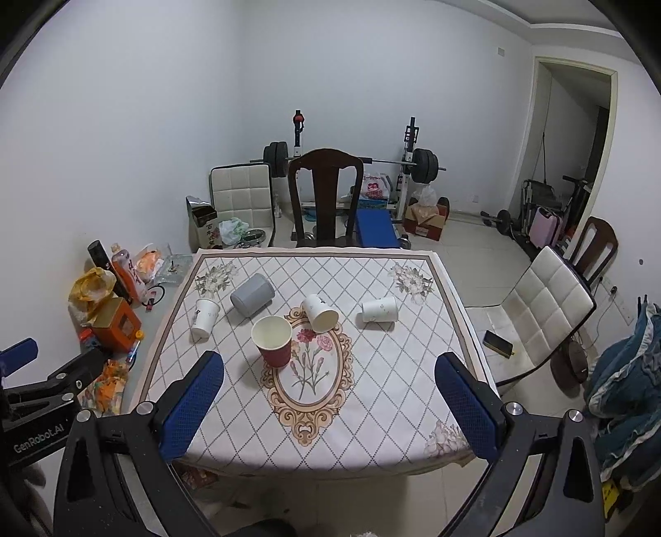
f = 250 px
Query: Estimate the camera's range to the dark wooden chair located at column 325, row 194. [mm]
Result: 1384
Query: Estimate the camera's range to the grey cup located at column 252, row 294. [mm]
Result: 647
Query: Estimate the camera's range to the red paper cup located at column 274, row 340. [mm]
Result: 514
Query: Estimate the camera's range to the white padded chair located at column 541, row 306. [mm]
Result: 837
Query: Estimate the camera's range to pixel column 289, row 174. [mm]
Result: 1288
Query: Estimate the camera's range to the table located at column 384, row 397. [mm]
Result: 517
